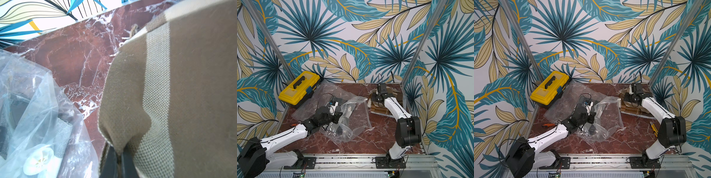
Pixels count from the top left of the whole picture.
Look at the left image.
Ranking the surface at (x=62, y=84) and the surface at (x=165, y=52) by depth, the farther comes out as the surface at (x=62, y=84).
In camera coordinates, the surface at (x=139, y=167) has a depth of 3.2 inches.
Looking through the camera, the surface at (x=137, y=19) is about 10.7 inches away.
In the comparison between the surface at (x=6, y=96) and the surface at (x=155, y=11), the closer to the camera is the surface at (x=155, y=11).
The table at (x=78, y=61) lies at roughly 11.8 inches from the camera.
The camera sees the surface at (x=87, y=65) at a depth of 11.4 inches.
